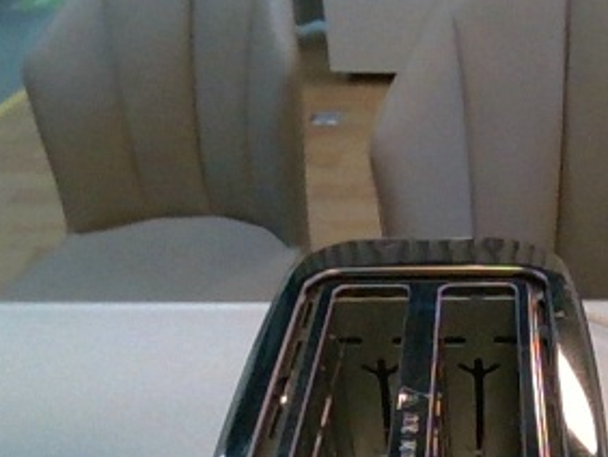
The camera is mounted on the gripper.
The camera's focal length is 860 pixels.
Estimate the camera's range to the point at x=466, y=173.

approx. 112 cm

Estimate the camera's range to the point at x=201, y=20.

approx. 141 cm

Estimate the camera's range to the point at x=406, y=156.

approx. 103 cm

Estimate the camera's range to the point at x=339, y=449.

approx. 38 cm

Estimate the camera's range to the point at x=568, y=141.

approx. 110 cm

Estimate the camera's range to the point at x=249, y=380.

approx. 38 cm

